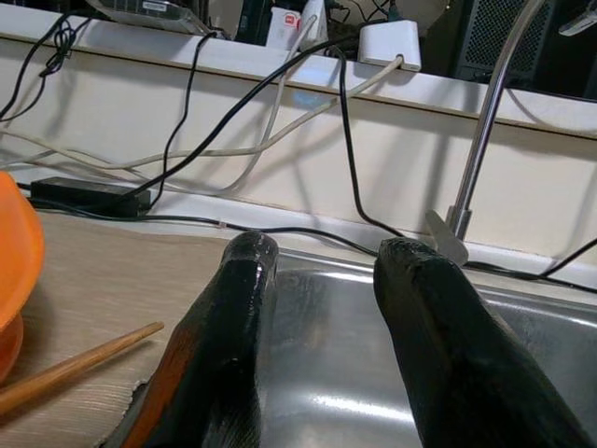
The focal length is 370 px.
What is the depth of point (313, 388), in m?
0.43
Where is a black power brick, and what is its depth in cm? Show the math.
Location: (84, 195)
Edges: (31, 188), (148, 206)
Size in pixels = √((148 − 31)² + (206 − 188)²) = 118 px
Actual size ≈ 14.1 cm
Depth = focal length × actual size / size in pixels = 370 × 14.1 / 118 = 44.2 cm
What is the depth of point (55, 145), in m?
0.50
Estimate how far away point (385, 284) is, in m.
0.10
